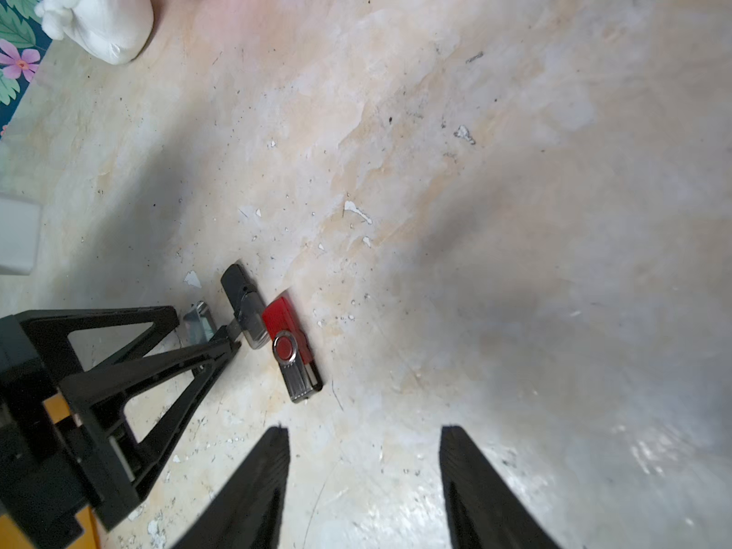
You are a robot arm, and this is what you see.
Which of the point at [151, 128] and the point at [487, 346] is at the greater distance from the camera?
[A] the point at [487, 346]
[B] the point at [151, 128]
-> [B] the point at [151, 128]
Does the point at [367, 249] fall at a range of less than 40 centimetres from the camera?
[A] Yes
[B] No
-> [A] Yes
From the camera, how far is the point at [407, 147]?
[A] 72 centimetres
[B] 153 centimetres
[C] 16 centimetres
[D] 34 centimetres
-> [C] 16 centimetres
